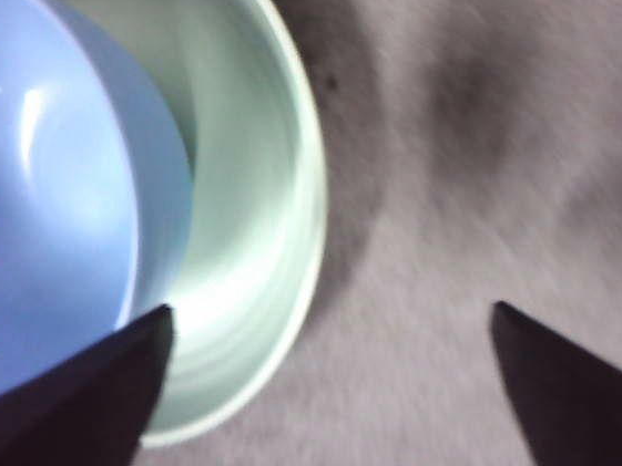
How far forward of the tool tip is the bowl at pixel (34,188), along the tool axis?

Approximately 8.8 cm.

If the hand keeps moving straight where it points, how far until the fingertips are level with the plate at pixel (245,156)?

Close to 7.3 cm.

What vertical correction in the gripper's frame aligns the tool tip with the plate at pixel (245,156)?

The TCP, moving up or down in the tool frame to center on the plate at pixel (245,156), needs to go 2.0 cm up.

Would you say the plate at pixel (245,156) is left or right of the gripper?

Going by the photo, left.

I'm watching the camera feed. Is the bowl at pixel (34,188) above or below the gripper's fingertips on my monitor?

In the picture, the bowl at pixel (34,188) is above the gripper's fingertips.

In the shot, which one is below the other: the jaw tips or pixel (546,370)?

Pixel (546,370) appears below the jaw tips in the shot.

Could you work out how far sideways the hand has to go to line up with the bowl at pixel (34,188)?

12.1 cm to the left to line up with the bowl at pixel (34,188).

